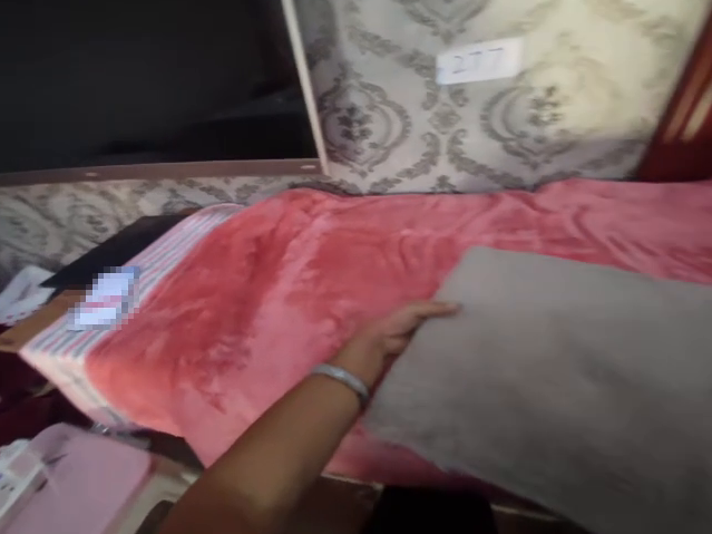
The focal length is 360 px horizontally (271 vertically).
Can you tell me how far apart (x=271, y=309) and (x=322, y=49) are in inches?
23.37

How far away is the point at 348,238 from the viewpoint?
0.66 metres

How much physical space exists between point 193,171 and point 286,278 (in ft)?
1.42

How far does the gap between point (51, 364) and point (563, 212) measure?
0.91m

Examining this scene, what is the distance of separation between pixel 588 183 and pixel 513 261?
15.67 inches

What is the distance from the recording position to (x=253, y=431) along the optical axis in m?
0.33

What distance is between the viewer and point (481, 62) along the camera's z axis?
0.56 m

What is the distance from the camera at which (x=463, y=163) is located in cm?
73.5

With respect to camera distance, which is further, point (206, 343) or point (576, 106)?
point (576, 106)

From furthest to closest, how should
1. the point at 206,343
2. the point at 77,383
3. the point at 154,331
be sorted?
1. the point at 77,383
2. the point at 154,331
3. the point at 206,343

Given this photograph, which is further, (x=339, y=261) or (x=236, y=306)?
(x=339, y=261)

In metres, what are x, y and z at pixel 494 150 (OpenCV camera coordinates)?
(0.279, -0.312, 0.705)

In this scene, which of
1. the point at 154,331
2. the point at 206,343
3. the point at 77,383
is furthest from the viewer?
the point at 77,383

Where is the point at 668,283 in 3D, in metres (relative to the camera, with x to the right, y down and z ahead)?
(0.367, 0.019, 0.466)

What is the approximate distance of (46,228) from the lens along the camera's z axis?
1.13 m

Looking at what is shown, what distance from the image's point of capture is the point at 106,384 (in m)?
0.51

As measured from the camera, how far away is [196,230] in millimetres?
810

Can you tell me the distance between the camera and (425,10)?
496 mm

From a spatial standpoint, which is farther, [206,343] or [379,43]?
[379,43]

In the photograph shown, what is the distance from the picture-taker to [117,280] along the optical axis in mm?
668

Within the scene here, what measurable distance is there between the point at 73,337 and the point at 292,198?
1.618 feet

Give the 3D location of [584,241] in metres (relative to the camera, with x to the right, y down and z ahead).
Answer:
(0.359, -0.059, 0.596)

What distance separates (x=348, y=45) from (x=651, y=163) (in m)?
0.64
